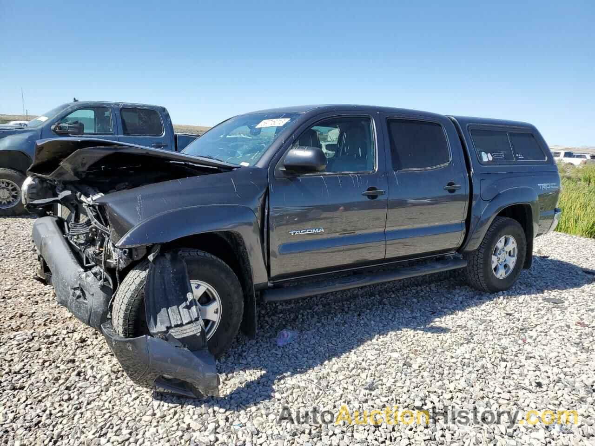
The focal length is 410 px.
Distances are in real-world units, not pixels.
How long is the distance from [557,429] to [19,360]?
364 cm

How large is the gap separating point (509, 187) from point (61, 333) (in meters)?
4.68

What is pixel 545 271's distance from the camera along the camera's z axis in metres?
5.93

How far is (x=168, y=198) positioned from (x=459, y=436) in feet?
7.69

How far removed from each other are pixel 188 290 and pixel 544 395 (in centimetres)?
254

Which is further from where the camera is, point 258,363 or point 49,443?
point 258,363

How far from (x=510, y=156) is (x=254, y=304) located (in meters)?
3.60

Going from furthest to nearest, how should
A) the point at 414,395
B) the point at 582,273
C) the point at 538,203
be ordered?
the point at 582,273 > the point at 538,203 > the point at 414,395

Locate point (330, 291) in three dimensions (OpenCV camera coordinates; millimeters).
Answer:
(281, 583, 3510)

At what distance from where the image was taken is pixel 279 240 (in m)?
3.19

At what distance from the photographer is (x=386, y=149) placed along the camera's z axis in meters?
3.80

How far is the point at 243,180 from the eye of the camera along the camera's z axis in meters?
3.04

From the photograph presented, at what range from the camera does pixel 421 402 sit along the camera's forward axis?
8.91 ft

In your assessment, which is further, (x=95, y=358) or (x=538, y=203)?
(x=538, y=203)

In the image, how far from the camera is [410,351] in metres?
3.37

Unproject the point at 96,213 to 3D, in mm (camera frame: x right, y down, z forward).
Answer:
(-1475, -73, 3006)

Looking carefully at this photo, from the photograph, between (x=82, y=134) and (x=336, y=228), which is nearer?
(x=336, y=228)

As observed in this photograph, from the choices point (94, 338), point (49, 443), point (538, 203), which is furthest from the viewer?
point (538, 203)

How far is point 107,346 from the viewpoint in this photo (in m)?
3.23

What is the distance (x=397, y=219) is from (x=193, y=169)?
6.20 feet

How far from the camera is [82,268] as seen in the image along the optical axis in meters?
2.98

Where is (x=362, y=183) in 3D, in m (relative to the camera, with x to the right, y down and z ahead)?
(0.56, -0.34, 3.57)

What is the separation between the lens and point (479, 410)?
105 inches
